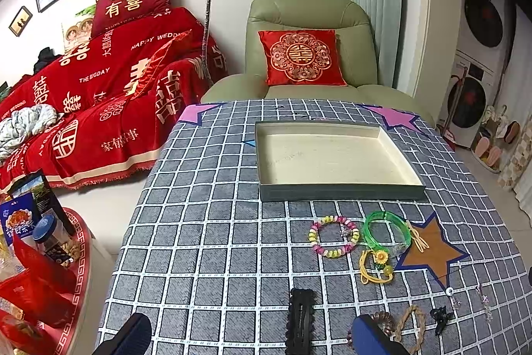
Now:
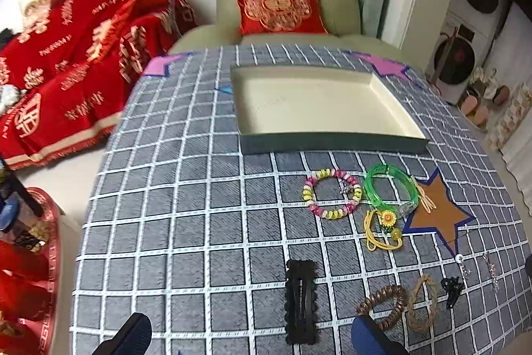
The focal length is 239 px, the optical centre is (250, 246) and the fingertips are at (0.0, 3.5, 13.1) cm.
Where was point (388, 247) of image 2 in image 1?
[379, 281]
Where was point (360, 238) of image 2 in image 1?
[355, 273]
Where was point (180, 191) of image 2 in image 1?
[208, 228]
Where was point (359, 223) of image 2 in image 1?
[355, 261]
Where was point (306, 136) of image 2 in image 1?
[315, 187]
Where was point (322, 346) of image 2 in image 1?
out of view
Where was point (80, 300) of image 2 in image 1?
[112, 307]
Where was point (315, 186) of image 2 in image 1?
[320, 230]
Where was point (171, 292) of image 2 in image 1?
[194, 308]
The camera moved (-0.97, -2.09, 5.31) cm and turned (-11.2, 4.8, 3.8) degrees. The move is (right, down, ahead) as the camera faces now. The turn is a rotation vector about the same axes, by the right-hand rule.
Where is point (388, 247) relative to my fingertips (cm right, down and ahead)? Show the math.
In image 1: (379, 281)
Lens distortion: significant, but it mostly cancels in the depth
With the camera's turn undone = (379, 281) rotated by (11.2, -4.8, -3.8) degrees = (354, 226)
Disparity in x = 354 - 388 = -34 px
Pixels from centre = 354 - 250 = 104 px
Depth = (focal length × move right - pixels from centre × move ahead) / disparity = (239 × (-0.97) - 104 × 5.31) / (-34) = (-231.83 - 552.24) / (-34) = -784.07 / (-34) = 23.1 cm
Right of the camera ≈ 15.1 cm
Down from the camera ≈ 0.1 cm
From the fingertips = (right, down, depth) - fingertips = (15.1, 0.1, 23.1) - (0.0, 3.5, 13.1) = (15.1, -3.4, 10.0) cm
Is that point where the fingertips would close? no
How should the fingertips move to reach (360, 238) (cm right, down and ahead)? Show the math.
In image 1: (355, 273)
Lens distortion: small
With the camera's turn undone = (355, 273) rotated by (11.2, -4.8, -3.8) degrees = (332, 220)
Disparity in x = 332 - 360 = -28 px
Pixels from centre = 332 - 250 = 82 px
Depth = (focal length × move right - pixels from centre × move ahead) / disparity = (239 × (-0.97) - 82 × 5.31) / (-28) = (-231.83 - 435.42) / (-28) = -667.25 / (-28) = 23.8 cm
Right of the camera ≈ 11.9 cm
Down from the camera ≈ -0.9 cm
From the fingertips = (right, down, depth) - fingertips = (11.9, -0.9, 23.8) - (0.0, 3.5, 13.1) = (11.9, -4.4, 10.7) cm
Is that point where the fingertips would close? no
